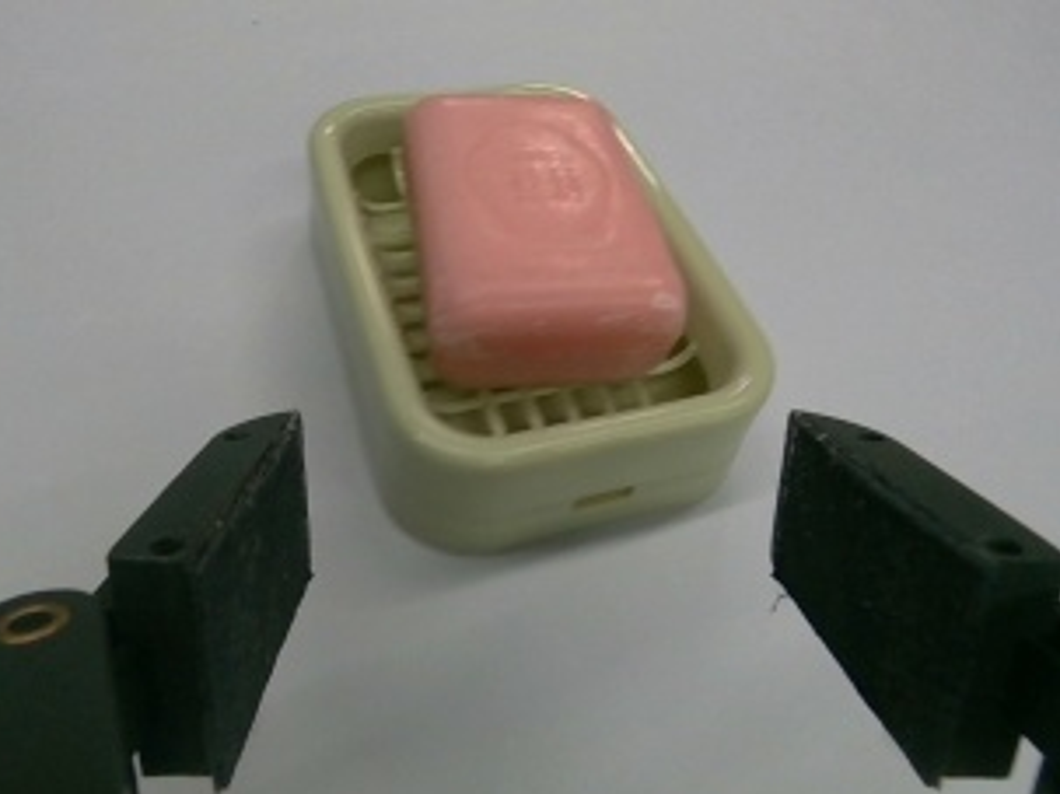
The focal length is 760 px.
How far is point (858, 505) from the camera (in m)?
0.08
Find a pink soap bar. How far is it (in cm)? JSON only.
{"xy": [557, 299], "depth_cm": 15.2}
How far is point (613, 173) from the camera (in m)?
0.17
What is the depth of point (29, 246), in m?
0.21
